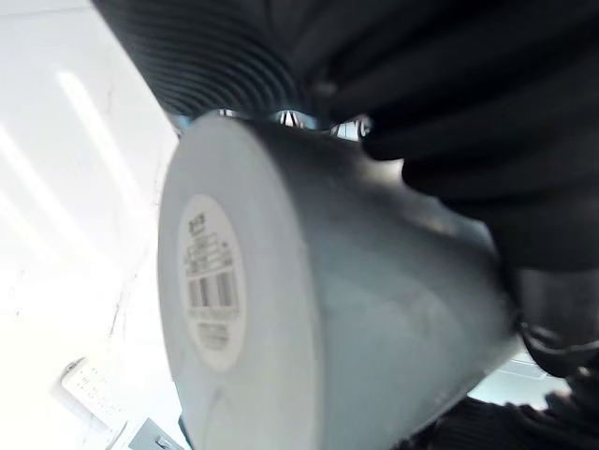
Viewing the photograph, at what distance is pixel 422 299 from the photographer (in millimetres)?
63

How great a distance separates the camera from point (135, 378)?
2.316 ft

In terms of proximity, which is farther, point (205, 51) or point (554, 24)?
point (205, 51)

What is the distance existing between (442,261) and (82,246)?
685 mm

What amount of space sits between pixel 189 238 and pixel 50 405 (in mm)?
739

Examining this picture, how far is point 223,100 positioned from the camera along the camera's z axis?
7.3cm

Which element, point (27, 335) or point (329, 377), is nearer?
point (329, 377)

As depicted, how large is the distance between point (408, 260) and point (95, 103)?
24.41 inches

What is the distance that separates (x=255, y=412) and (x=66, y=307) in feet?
2.219

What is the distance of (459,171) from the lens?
0.182 feet

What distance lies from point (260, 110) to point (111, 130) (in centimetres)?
58.8

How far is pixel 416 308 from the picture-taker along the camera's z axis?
0.062 m

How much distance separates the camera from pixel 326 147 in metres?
0.065

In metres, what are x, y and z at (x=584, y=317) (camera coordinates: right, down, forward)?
(0.063, 0.020, 0.064)

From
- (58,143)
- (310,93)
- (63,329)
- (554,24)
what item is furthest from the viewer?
(63,329)

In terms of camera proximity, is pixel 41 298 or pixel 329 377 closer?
pixel 329 377

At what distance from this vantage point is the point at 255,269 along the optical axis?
6.1 cm

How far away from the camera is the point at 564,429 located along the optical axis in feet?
0.262

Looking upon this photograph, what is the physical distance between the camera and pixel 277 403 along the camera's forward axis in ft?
0.192

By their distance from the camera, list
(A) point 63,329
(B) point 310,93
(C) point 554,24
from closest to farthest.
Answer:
(C) point 554,24 < (B) point 310,93 < (A) point 63,329

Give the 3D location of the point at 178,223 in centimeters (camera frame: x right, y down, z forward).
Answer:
(-4.0, -0.2, 8.7)

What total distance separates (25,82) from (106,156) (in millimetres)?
148

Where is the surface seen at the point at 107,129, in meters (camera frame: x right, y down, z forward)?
(-0.368, -0.184, 0.517)
